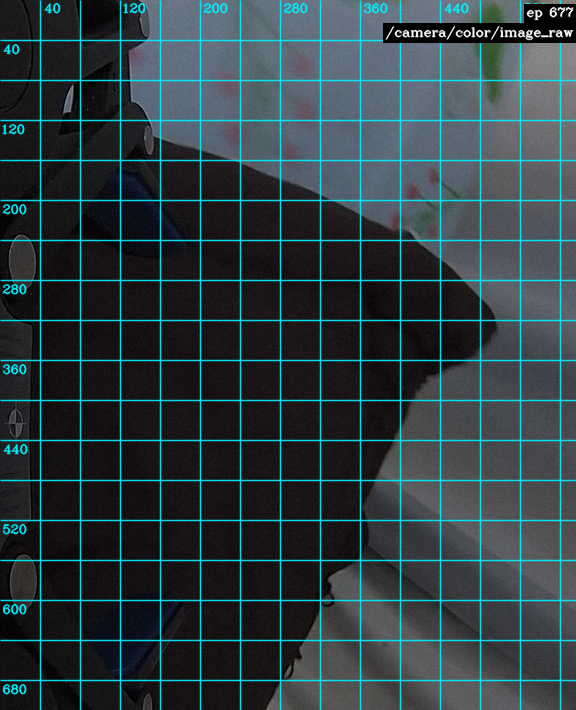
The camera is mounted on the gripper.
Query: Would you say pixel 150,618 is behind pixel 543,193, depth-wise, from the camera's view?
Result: no
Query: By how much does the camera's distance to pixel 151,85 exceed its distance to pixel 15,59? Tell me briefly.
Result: By about 12.2 centimetres.
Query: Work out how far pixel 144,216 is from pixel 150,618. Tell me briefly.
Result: Looks like 9.4 centimetres.
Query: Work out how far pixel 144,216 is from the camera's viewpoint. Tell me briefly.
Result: 11.8 centimetres.
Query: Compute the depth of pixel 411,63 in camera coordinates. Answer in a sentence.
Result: It's roughly 29.3 centimetres from the lens.
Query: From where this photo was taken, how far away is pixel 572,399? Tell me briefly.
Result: Estimated at 39.8 centimetres.
